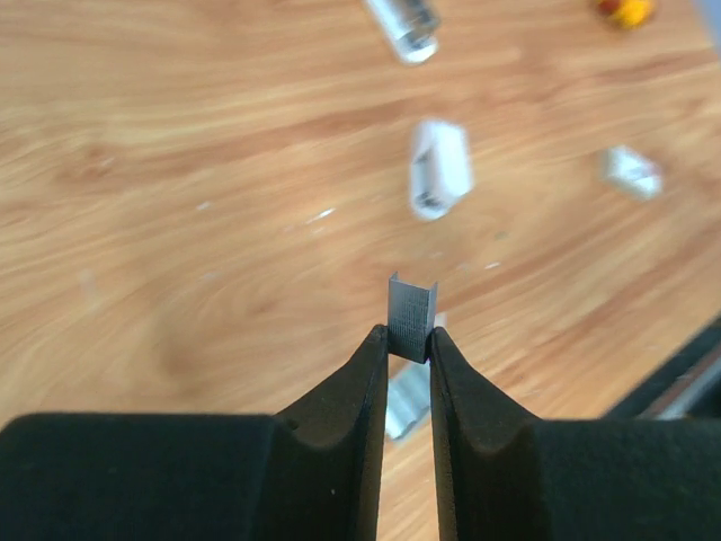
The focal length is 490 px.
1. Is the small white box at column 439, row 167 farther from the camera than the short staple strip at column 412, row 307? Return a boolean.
true
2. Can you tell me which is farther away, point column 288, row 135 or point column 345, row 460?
point column 288, row 135
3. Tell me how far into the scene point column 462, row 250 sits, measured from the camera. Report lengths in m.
0.338
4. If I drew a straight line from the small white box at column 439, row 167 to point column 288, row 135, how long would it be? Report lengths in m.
0.096
